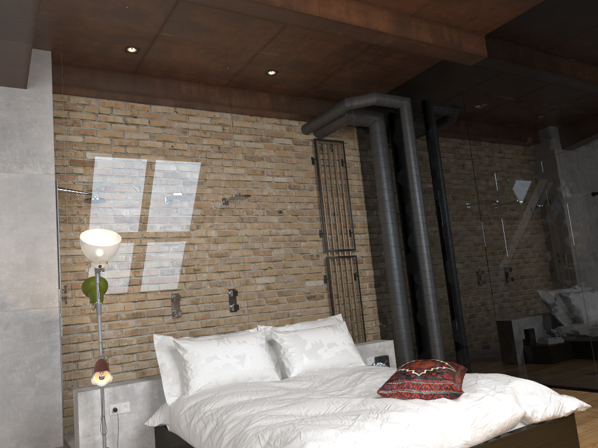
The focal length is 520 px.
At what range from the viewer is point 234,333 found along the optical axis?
4.09 metres

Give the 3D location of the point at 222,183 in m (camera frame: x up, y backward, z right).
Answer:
(0.36, -4.56, -0.68)

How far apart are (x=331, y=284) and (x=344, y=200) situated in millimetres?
876

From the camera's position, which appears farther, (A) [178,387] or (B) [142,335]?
(B) [142,335]

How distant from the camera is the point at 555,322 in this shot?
178 inches

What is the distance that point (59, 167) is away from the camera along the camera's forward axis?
4.88 meters

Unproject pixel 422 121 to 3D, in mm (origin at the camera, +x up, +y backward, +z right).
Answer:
(1164, -5849, 1395)

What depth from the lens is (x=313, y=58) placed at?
17.2ft

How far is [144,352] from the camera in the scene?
3.97 meters

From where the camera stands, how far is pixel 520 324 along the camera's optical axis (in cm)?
481

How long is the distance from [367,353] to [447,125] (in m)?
2.56

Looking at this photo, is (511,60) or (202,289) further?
(511,60)

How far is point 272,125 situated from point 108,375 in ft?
8.75

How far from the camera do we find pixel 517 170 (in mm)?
4818

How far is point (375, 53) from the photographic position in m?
5.29

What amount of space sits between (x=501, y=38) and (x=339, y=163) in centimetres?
194

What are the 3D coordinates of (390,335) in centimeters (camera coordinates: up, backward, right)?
(-136, -633, 112)

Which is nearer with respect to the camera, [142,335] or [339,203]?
[142,335]

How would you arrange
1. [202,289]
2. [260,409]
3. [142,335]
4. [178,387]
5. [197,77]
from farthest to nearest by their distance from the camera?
[197,77] > [202,289] > [142,335] > [178,387] > [260,409]

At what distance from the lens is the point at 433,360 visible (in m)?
3.17

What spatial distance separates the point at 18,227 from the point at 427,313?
3961 millimetres

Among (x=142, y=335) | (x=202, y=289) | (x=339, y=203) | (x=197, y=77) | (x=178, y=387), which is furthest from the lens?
(x=339, y=203)

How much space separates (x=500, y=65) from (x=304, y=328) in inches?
123
